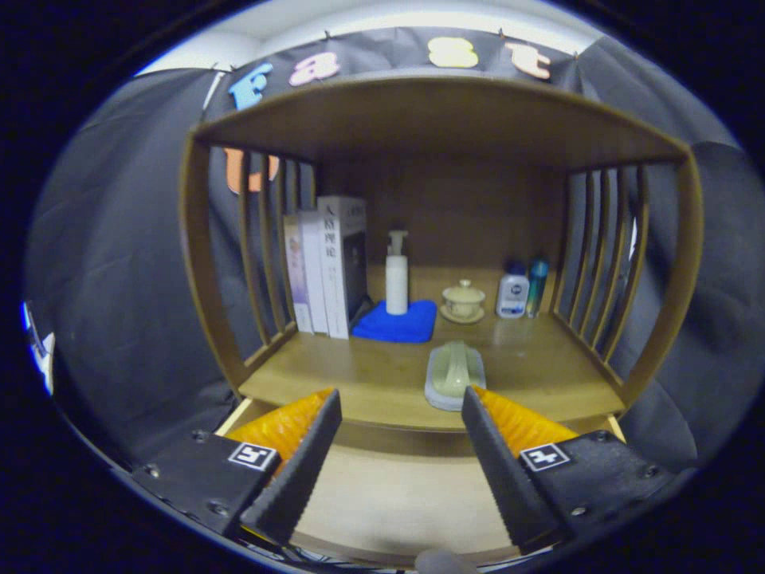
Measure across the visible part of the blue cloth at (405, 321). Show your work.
True size ≈ 13.5 cm
Edge pixels: (359, 321), (434, 321)
Apparent size = 434 - 359 = 75 px
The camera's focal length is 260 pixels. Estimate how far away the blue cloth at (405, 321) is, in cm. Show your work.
Depth = focal length · true size / apparent size = 260 · 13.5 / 75 = 46.8 cm
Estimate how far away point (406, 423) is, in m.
0.246
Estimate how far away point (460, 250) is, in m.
0.509
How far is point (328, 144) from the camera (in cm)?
33.0
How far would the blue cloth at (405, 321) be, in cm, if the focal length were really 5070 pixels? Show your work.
Depth = focal length · true size / apparent size = 5070 · 13.5 / 75 = 912.6 cm
